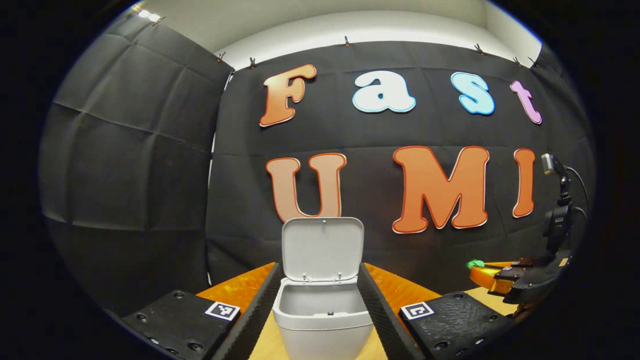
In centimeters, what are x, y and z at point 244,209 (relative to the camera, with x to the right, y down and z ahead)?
(-32.4, 14.5, 74.6)

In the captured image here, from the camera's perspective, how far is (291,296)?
435 mm

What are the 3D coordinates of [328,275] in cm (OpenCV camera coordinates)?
(2.5, 30.6, 46.6)

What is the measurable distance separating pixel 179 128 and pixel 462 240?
126.1 centimetres

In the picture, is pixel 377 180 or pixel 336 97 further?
pixel 336 97

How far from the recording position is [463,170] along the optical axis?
0.51m

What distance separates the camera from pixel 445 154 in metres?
0.55

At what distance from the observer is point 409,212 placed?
0.57 meters

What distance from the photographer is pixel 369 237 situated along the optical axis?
60.3 centimetres

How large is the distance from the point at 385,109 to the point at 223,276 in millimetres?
1100

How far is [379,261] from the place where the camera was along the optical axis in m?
0.59

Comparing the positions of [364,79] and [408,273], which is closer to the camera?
[408,273]

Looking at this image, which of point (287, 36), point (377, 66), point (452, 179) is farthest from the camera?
point (287, 36)

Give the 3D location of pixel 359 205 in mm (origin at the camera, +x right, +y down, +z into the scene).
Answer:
(133, 100, 620)

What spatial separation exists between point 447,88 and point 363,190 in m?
0.61

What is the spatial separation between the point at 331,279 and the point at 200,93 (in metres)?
1.08

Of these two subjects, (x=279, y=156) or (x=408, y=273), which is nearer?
(x=408, y=273)

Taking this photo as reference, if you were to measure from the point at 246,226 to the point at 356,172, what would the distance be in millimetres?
518

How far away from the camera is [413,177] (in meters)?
0.57

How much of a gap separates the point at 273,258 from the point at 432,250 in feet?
2.04

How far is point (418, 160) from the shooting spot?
56.8 centimetres

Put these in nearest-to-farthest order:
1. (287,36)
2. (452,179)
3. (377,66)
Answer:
(452,179) < (377,66) < (287,36)

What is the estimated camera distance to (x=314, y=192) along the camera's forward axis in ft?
2.25
